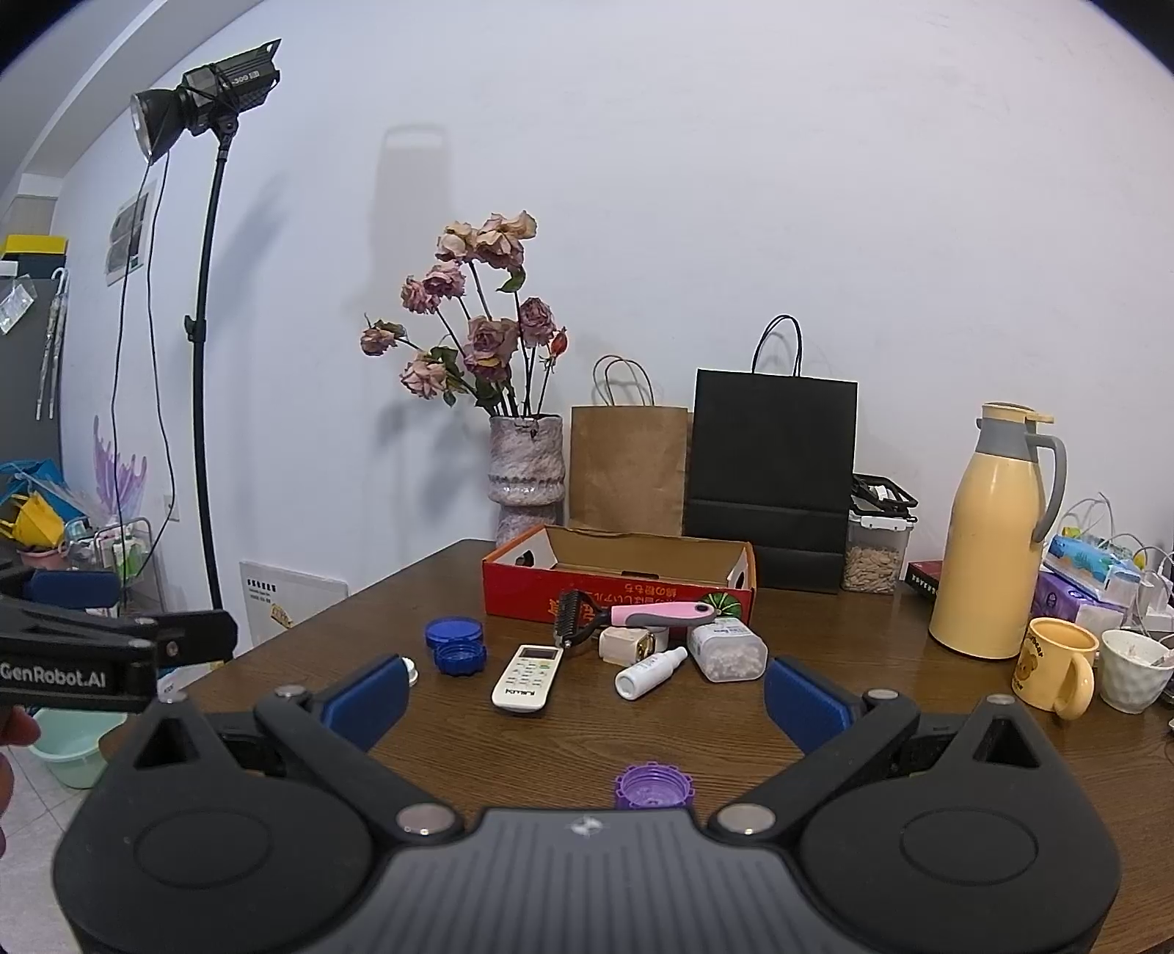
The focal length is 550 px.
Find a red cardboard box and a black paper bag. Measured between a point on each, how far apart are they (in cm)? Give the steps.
Red cardboard box: at (544, 551), depth ~ 84.7 cm
Black paper bag: at (768, 481), depth ~ 79.1 cm
Difference in the image plane ~ 35.6 cm
Depth difference = 84.7 - 79.1 = 5.6 cm
Distance = sqrt(difference in the image plane**2 + depth difference**2) = sqrt(35.6**2 + 5.6**2) = 36.0 cm
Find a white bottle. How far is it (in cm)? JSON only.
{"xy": [642, 677], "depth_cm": 49.0}
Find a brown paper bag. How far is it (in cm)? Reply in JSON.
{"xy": [629, 452], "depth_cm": 89.2}
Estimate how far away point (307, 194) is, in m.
1.03
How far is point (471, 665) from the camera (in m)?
0.52
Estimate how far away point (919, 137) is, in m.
0.67
